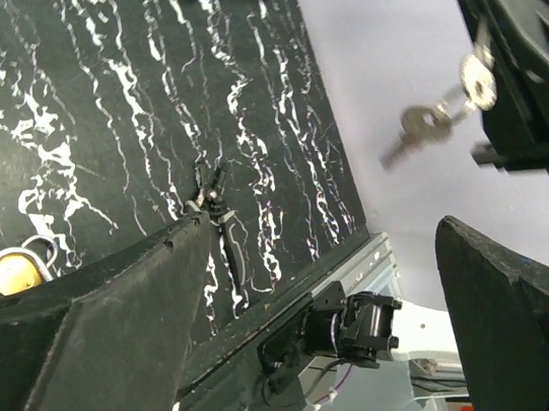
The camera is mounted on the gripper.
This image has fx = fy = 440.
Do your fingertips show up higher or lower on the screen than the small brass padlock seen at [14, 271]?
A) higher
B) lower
A) higher

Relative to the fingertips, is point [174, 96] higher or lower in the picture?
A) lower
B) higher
B) higher

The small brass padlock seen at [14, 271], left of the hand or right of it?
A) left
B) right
A) left

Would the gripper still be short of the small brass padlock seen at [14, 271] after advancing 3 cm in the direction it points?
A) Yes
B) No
A) Yes

